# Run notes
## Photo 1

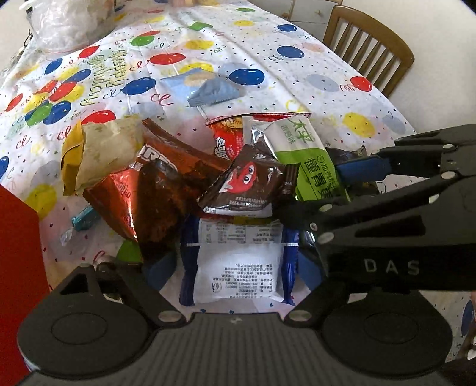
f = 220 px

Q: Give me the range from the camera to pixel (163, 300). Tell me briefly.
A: It's about 6.8 cm away.
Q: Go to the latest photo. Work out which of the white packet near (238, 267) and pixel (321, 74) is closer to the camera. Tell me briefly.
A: That's the white packet near (238, 267).
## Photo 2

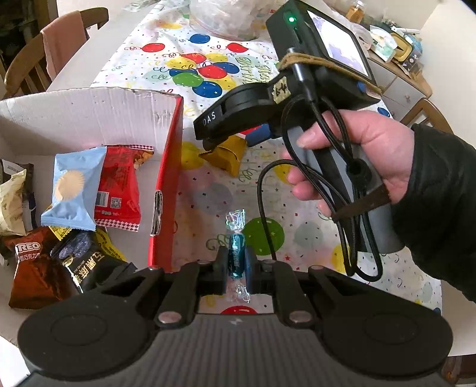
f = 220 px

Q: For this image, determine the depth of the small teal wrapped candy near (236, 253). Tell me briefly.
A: Looks like 12.5 cm.
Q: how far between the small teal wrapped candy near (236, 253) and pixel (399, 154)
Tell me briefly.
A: Best guess: 11.8 cm.
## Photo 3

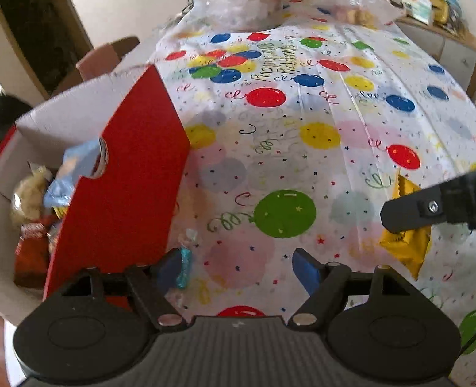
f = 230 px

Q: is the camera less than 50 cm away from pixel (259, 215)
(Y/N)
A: Y
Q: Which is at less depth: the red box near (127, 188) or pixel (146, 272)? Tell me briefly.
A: Pixel (146, 272), it seems.
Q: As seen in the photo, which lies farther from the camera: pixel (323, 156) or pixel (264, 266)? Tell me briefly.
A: The farther one is pixel (323, 156).
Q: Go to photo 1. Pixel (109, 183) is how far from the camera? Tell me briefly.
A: The camera is 13.3 cm from pixel (109, 183).
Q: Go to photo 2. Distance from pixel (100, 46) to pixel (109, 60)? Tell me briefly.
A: roughly 8.9 cm
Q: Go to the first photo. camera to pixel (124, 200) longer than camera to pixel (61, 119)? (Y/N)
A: N
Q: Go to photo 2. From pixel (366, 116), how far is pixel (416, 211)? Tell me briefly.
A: Roughly 6.8 cm in a straight line.
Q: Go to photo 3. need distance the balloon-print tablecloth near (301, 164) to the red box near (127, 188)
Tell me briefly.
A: Looks like 15.5 cm.
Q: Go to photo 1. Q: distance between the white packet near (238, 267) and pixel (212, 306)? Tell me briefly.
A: Straight line: 3.7 cm.
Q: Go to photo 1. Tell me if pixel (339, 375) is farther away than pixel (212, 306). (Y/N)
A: N
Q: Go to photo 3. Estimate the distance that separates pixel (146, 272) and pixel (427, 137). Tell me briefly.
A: Best guess: 31.8 cm.
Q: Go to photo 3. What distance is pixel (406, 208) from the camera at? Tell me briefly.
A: It's 9.4 cm away.
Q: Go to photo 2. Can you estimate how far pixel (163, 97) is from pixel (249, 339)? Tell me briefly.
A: About 18.4 cm, straight-line.
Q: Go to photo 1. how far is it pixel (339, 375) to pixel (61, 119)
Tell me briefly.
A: Roughly 33.5 cm.
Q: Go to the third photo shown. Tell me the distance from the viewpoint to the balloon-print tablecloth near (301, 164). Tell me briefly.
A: Close to 21.3 cm.
